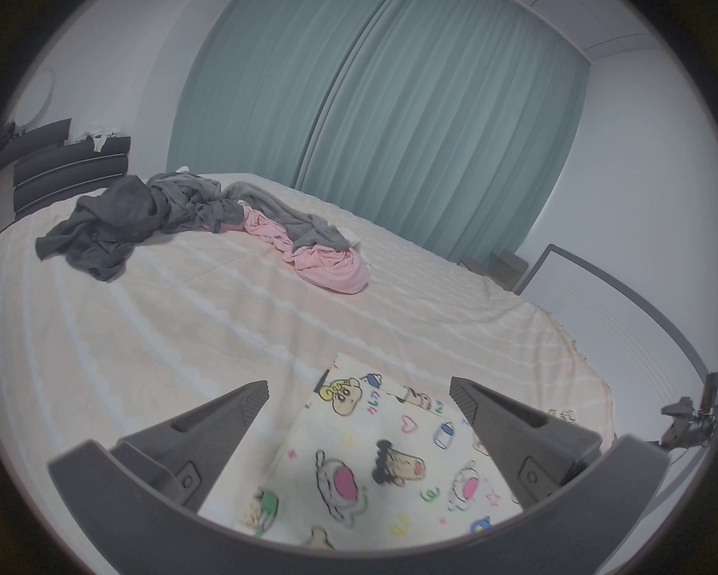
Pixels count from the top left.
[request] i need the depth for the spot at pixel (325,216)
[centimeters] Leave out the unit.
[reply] 78.5
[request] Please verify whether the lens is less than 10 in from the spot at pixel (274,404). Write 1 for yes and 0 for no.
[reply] 1
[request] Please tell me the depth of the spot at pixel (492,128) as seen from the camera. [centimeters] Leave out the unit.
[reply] 90.1
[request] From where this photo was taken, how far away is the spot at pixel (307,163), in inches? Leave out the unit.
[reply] 46.4
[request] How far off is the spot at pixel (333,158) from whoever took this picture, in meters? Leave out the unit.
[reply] 1.153
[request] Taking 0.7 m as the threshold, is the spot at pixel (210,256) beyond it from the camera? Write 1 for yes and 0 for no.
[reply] 0
